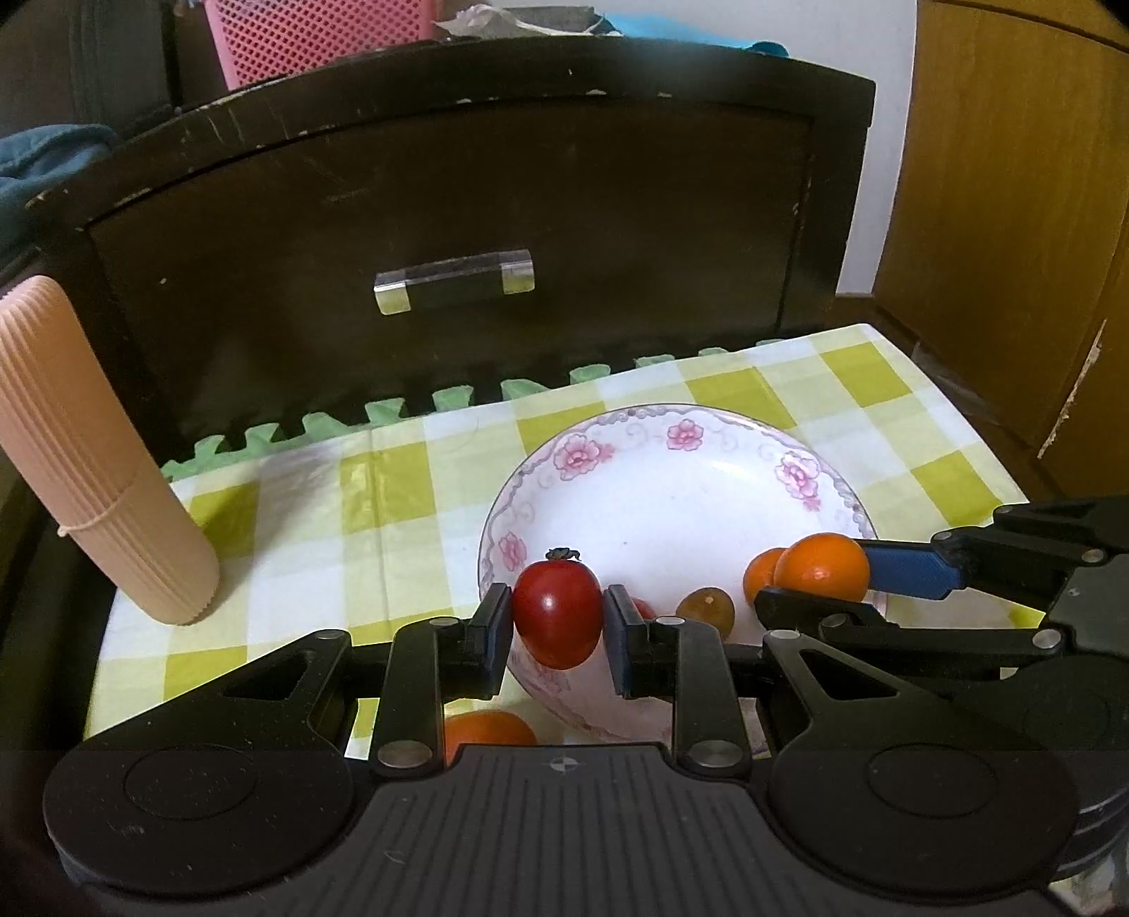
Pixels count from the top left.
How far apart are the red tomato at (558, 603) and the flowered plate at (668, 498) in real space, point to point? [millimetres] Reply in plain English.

In the real scene, the red tomato at (558, 603) and the flowered plate at (668, 498) are separated by 138 mm, point to point.

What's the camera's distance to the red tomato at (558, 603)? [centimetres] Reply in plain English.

Relative to the camera, the red tomato at (558, 603) sits at a depth of 14.7 cm.

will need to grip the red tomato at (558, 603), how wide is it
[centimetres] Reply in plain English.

The width across the red tomato at (558, 603) works out to 2.8 cm.

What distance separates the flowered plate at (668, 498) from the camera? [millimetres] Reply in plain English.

The flowered plate at (668, 498) appears at a camera distance of 271 mm.

